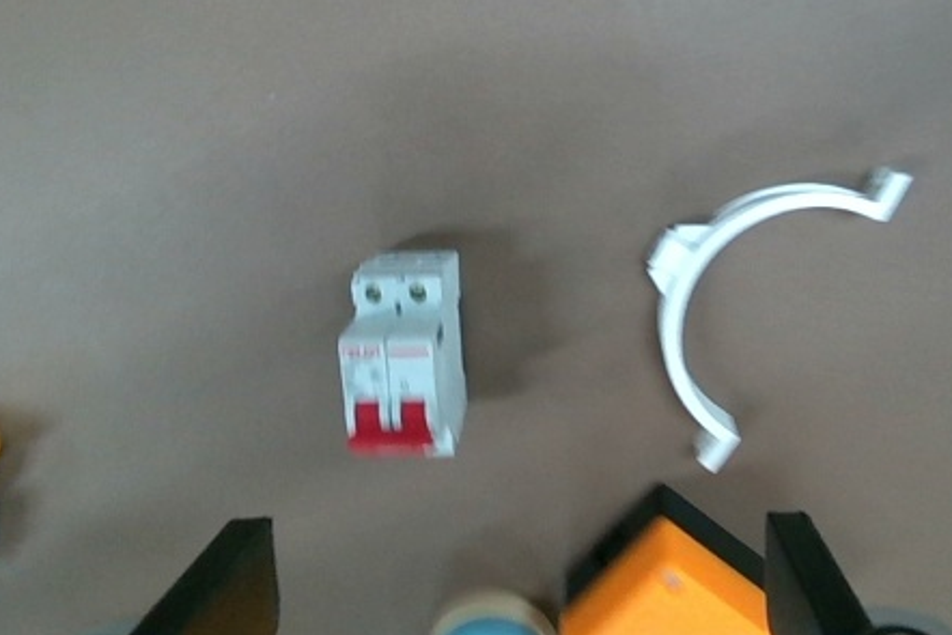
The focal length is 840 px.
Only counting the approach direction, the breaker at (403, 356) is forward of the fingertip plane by 0.151 metres.
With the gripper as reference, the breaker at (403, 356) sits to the left.
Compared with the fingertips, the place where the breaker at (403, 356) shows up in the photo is higher.
